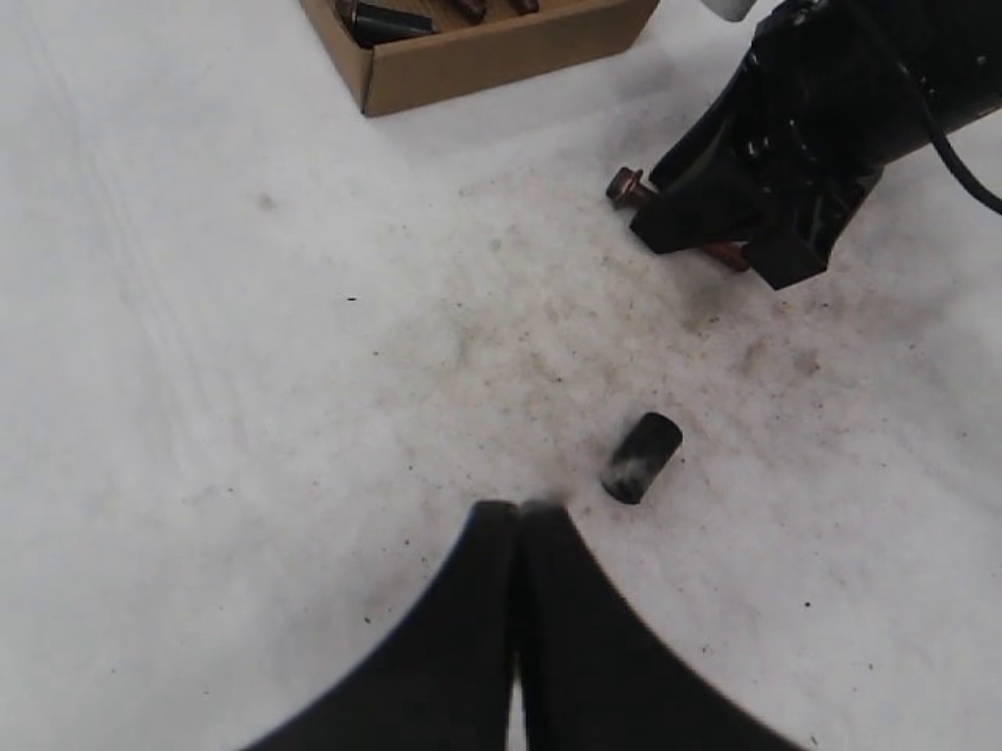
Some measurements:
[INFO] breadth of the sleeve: 18 millimetres.
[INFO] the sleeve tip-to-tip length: 37 millimetres.
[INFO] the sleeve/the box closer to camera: The sleeve.
